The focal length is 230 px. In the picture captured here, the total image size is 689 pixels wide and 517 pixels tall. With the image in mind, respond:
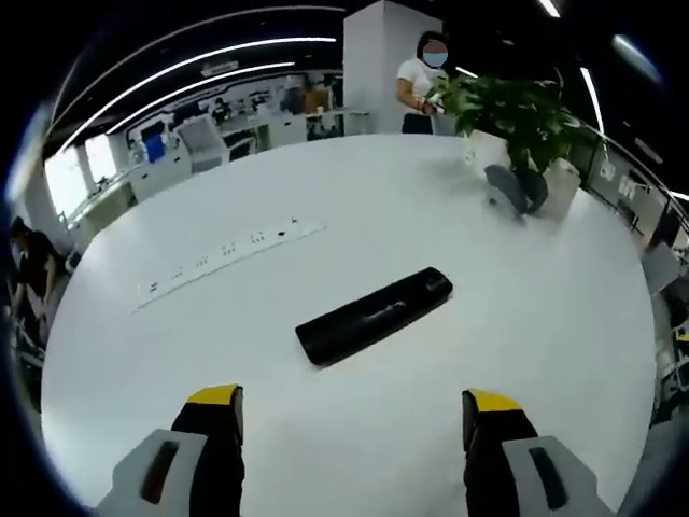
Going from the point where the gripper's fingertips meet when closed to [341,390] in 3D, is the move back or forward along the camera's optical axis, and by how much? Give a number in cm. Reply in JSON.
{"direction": "forward", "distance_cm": 3.5}

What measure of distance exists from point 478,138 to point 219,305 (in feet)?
1.95

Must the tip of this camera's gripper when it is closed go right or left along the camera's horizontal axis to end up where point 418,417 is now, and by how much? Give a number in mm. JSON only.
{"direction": "right", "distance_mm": 49}

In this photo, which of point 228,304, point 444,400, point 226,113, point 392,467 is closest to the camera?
point 392,467

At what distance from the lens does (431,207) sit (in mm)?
358

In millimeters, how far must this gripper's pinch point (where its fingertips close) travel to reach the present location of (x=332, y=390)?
54

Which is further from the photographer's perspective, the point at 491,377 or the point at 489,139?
the point at 489,139

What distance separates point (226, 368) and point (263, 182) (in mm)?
419

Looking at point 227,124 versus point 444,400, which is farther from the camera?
point 227,124

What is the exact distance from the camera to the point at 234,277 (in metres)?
0.24

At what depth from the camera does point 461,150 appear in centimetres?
72.5

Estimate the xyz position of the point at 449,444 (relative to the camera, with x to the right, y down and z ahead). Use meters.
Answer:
(0.069, 0.124, 0.123)

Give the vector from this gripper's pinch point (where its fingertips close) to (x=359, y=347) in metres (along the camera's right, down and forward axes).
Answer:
(0.005, 0.009, 0.060)

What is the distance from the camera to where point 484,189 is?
17.47 inches

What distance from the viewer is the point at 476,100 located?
31.5 cm

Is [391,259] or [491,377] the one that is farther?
[391,259]

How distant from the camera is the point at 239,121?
2.13 m

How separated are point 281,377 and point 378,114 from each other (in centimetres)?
268.9

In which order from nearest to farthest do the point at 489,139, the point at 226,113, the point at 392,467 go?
the point at 392,467
the point at 489,139
the point at 226,113

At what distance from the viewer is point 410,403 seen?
0.15 meters

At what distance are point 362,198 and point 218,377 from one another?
0.34 meters

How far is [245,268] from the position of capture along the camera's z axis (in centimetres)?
25.5

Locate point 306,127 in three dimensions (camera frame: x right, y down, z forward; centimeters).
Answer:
(-50.6, -150.7, 193.1)

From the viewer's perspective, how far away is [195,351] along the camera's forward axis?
0.17 meters

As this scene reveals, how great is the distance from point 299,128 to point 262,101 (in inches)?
118.93

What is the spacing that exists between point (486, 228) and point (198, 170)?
1944mm

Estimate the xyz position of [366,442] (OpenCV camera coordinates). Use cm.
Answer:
(0.8, 11.8, 13.0)
